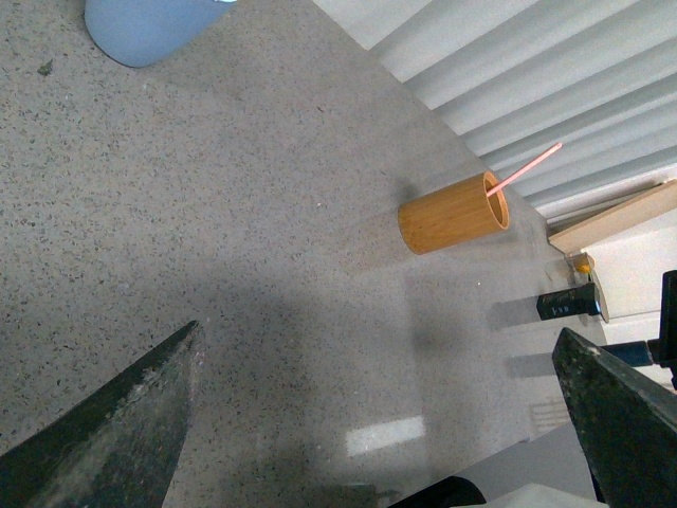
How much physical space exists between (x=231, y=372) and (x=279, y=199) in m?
0.17

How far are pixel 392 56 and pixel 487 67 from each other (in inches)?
6.71

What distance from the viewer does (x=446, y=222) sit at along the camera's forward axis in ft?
1.78

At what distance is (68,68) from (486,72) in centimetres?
66.9

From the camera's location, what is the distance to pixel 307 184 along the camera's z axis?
1.483ft

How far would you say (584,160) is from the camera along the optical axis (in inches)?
41.92

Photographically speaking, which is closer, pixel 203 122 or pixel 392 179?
pixel 203 122

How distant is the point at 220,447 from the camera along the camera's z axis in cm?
29.0

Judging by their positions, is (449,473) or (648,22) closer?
(449,473)

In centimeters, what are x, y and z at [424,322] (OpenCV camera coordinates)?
(11.8, 8.4, 57.2)

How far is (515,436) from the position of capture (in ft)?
2.33

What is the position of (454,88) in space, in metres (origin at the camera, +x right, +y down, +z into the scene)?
(0.216, -0.317, 0.777)

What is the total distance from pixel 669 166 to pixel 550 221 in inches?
15.70

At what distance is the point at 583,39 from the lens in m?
0.68

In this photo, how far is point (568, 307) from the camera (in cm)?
100.5

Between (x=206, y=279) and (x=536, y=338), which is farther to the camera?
(x=536, y=338)

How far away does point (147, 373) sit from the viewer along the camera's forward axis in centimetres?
7.8

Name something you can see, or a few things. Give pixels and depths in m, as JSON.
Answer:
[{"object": "wooden board", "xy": [614, 217], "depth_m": 1.303}, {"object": "holder", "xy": [454, 212], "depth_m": 0.535}, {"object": "small dark bottle", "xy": [570, 303], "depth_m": 1.001}]
